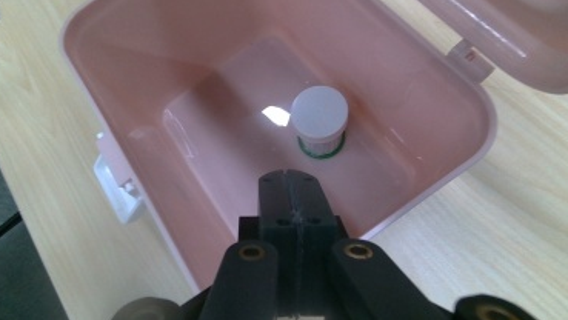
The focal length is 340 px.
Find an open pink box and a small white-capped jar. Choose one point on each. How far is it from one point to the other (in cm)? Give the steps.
Open pink box: pixel (162, 79), depth ≈ 29.2 cm
Small white-capped jar: pixel (320, 116), depth ≈ 23.5 cm
Offset in the image plane ≈ 13.4 cm
Depth offset = 29.2 - 23.5 = 5.7 cm
Total distance = sqrt(offset in the image plane^2 + depth offset^2) = sqrt(13.4^2 + 5.7^2) = 14.6 cm
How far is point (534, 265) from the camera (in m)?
0.233
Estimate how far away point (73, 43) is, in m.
0.218
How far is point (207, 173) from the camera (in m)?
0.302
